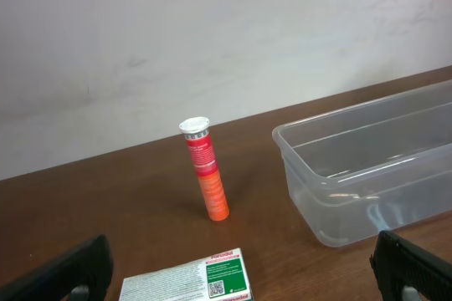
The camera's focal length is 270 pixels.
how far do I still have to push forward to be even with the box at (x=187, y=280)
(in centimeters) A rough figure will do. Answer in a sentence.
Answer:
Along where the gripper points, the separation between its tips and the box at (x=187, y=280) is 10 centimeters.
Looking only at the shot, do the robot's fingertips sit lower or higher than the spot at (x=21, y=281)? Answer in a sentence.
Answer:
The robot's fingertips are higher in the shot.
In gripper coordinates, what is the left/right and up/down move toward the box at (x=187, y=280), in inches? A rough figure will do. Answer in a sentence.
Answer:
To center the box at (x=187, y=280) on the tool axis, the gripper moves 2 inches to the left and 6 inches down.
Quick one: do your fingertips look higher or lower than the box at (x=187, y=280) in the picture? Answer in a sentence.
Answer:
In the picture, the fingertips appear higher than the box at (x=187, y=280).
